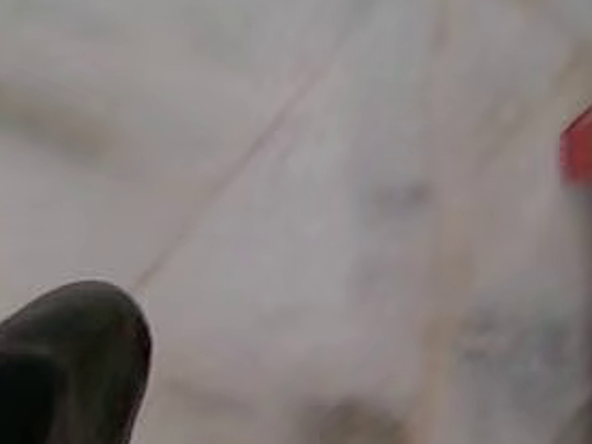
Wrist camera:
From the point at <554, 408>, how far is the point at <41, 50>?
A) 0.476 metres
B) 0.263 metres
A) 0.476 metres
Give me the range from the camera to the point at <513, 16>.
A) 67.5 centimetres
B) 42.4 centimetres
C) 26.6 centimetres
A) 67.5 centimetres
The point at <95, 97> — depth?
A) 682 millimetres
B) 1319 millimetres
A) 682 millimetres
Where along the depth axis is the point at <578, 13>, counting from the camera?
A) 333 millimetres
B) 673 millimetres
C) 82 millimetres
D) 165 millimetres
B) 673 millimetres
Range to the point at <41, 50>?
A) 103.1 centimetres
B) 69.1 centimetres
B) 69.1 centimetres
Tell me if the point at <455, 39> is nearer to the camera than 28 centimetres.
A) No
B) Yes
A) No
